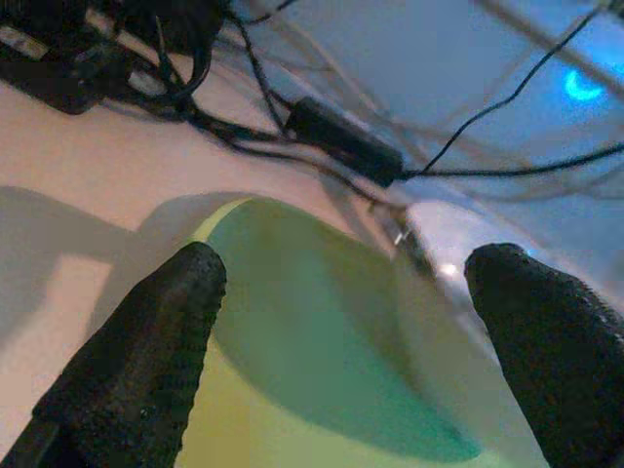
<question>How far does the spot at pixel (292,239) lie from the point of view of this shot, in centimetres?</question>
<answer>21.9 cm</answer>
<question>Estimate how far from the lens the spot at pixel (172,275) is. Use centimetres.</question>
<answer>8.1 cm</answer>
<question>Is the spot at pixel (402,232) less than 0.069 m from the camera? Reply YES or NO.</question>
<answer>NO</answer>
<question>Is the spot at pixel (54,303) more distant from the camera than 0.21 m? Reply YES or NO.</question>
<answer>NO</answer>
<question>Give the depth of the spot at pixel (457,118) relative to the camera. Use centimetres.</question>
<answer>40.7 cm</answer>
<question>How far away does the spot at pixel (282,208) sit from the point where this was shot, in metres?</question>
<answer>0.229 m</answer>
